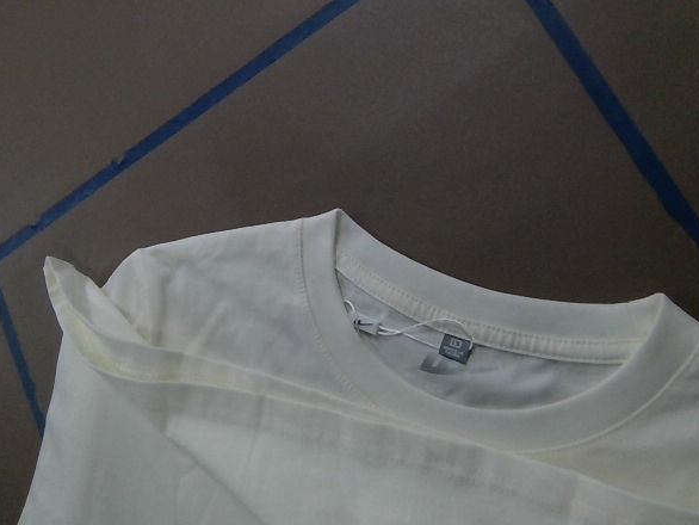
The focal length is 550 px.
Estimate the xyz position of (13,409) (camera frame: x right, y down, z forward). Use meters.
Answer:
(-0.227, 0.100, 0.371)

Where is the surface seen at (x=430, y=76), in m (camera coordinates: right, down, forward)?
(0.044, -0.101, 0.299)

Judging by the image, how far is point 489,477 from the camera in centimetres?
27.0

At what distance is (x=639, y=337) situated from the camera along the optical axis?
254 millimetres

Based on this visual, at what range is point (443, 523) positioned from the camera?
276 mm

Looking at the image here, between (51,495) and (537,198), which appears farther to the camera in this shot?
(51,495)

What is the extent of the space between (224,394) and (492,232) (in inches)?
6.98

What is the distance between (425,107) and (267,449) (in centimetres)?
20.9

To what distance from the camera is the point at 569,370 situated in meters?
0.26

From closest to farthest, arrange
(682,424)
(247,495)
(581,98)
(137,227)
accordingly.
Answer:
1. (682,424)
2. (581,98)
3. (247,495)
4. (137,227)

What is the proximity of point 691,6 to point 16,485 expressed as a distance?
0.48 metres

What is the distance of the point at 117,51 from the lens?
362mm

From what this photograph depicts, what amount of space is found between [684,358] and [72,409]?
34.9cm

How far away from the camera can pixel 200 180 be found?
1.095ft

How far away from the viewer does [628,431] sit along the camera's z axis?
254 millimetres

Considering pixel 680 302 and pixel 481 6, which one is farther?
pixel 481 6

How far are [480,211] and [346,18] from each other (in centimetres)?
13.7

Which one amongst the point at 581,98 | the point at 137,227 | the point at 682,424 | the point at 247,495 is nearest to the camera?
the point at 682,424

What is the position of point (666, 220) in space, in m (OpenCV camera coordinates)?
(0.149, -0.020, 0.261)

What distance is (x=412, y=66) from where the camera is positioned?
303 millimetres

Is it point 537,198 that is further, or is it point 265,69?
point 265,69

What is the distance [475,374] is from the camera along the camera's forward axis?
0.28 metres

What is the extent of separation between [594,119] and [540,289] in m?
0.09
